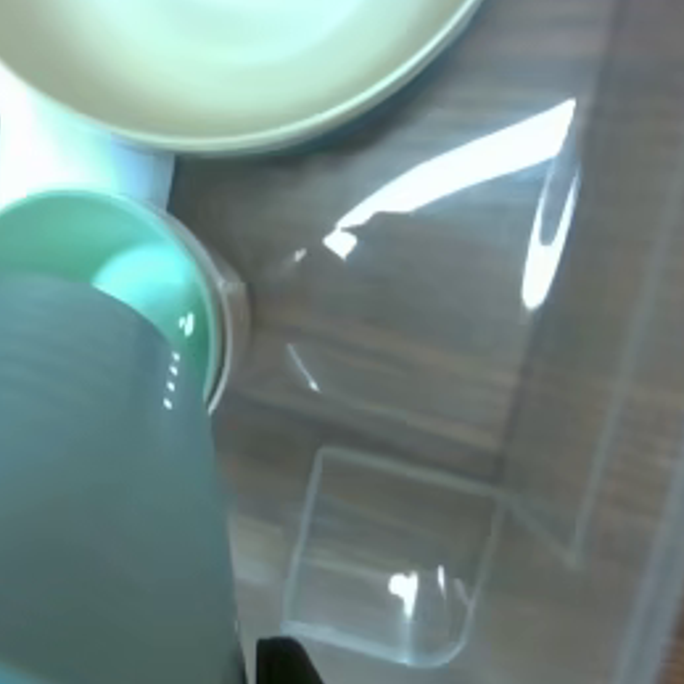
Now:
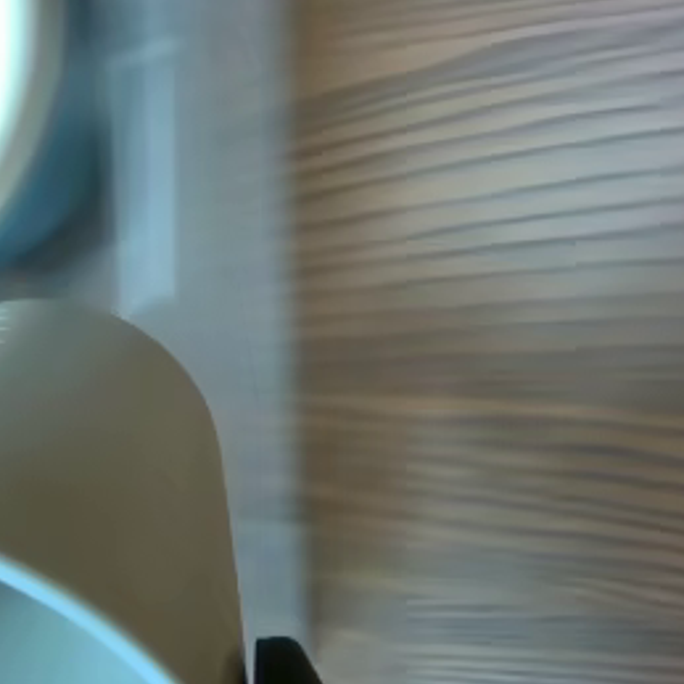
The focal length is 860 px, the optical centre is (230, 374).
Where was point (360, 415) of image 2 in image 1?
[597, 393]
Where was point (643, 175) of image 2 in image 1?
out of view
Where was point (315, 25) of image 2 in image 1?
out of view
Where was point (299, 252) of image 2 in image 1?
[580, 213]
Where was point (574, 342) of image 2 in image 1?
out of view
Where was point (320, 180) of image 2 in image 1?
[625, 145]
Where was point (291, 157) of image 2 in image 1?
[601, 112]
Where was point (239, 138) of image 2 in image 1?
[546, 75]
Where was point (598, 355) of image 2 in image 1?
out of view
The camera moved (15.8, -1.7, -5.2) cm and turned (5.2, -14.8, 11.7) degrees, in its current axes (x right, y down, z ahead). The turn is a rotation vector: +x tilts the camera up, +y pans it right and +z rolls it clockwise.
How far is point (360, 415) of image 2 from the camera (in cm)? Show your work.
Same point in image 1: (597, 393)
Lens distortion: small
Corrected for the turn = (597, 393) rotated by (-5.2, 14.8, -11.7) degrees = (904, 368)
Shift in x = 904 − 360 = 544 px
Pixels from centre = 904 − 230 = 674 px
Depth = (focal length × move right − pixels from centre × move ahead) ÷ shift = (860 × 15.8 − 674 × (-5.2)) ÷ 544 = (13588 − (-3504.8)) ÷ 544 = 17092.8 ÷ 544 = 31.4 cm
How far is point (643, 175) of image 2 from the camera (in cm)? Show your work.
Same point in image 1: out of view, so can't triangulate
Estimated depth ≈ 26.8 cm
